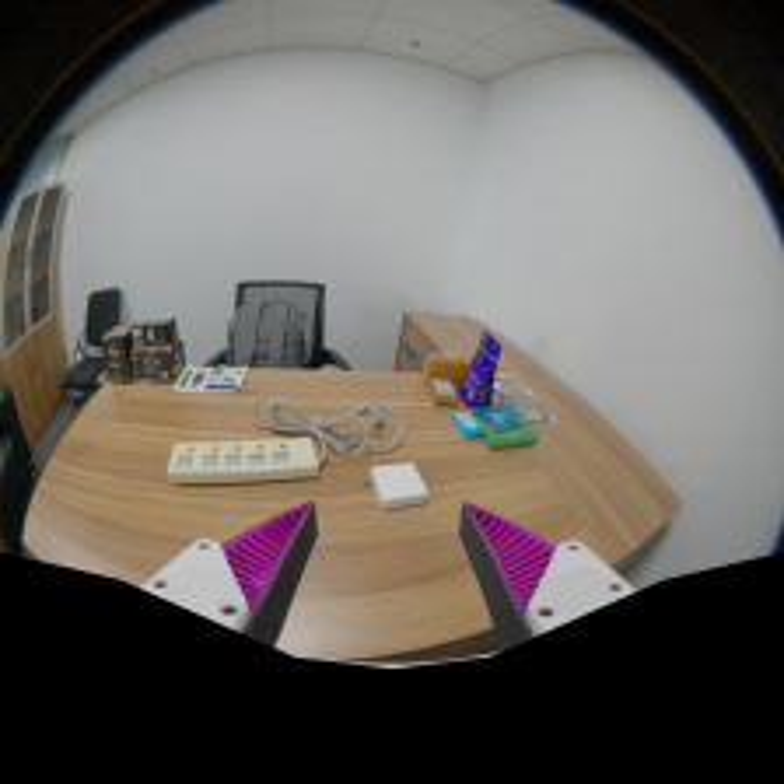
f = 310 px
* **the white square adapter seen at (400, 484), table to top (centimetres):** 3
